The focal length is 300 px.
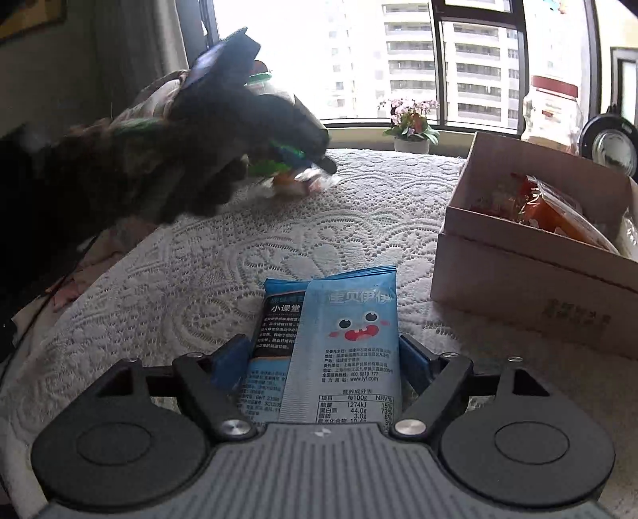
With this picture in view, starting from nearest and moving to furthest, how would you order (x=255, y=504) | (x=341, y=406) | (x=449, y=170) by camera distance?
1. (x=255, y=504)
2. (x=341, y=406)
3. (x=449, y=170)

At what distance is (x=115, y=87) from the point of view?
0.65m

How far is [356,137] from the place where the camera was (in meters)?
2.17

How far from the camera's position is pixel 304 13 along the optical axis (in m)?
1.83

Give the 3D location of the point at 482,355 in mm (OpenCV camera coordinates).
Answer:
(91, 48, 145)

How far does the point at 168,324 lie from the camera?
196 millimetres

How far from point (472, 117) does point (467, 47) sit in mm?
581

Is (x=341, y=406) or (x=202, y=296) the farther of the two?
(x=202, y=296)

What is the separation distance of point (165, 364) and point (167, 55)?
0.86 meters

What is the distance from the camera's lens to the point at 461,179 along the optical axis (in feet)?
0.58

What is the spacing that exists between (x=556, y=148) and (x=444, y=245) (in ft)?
0.82

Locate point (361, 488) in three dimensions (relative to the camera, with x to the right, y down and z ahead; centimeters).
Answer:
(0.7, 3.6, 3.9)

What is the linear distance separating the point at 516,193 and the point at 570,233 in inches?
2.50

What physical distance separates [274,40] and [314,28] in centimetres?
39.3

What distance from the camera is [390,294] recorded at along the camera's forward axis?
6.19 inches

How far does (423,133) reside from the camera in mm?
1783

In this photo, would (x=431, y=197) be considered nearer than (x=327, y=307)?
No

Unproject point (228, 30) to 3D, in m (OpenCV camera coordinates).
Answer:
(-0.887, -2.277, 2.045)

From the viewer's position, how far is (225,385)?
0.11m

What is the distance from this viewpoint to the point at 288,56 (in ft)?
6.97

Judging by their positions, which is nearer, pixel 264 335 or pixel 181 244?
pixel 264 335

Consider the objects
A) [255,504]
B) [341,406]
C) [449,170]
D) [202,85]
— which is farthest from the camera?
[449,170]

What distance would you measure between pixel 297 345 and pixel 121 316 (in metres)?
0.17
